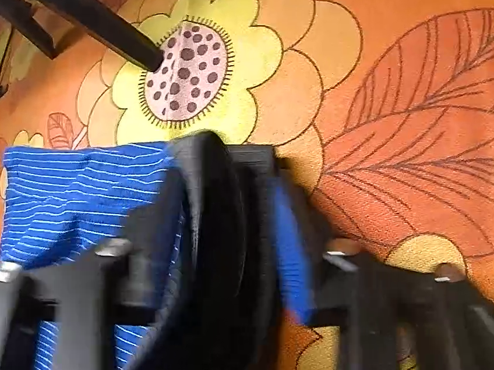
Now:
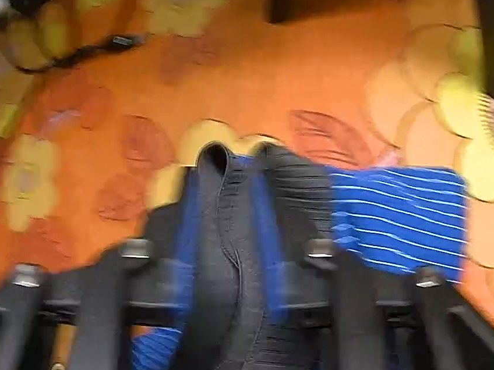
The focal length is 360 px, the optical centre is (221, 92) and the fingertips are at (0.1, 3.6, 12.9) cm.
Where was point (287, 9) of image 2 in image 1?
[52, 47]
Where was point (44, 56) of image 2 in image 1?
out of view
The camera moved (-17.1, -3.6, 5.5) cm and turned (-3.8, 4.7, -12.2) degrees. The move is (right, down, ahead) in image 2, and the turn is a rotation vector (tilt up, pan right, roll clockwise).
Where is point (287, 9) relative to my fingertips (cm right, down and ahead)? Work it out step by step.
Match in image 1: (52, 47)
Lens distortion: too large to triangulate
Depth ≈ 18.2 cm
Right of the camera = (x − centre x) × depth / focal length = (287 − 221) × 18.2 / 360 = 3.3 cm
Down from the camera = (y − centre y) × depth / focal length = (9 − 92) × 18.2 / 360 = -4.2 cm
Offset = (right, down, depth) − fingertips = (3.3, -4.2, 18.2) − (0.1, 3.6, 12.9) = (3.2, -7.8, 5.3) cm
Is that point where the fingertips would close? no
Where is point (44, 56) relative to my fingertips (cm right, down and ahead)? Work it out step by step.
Match in image 1: out of view, so can't triangulate
Depth ≈ 26.6 cm
Right of the camera ≈ -14.3 cm
Down from the camera ≈ -2.9 cm
Offset = (right, down, depth) − fingertips = (-14.3, -2.9, 26.6) − (0.1, 3.6, 12.9) = (-14.4, -6.5, 13.7) cm
Is that point where the fingertips would close? no
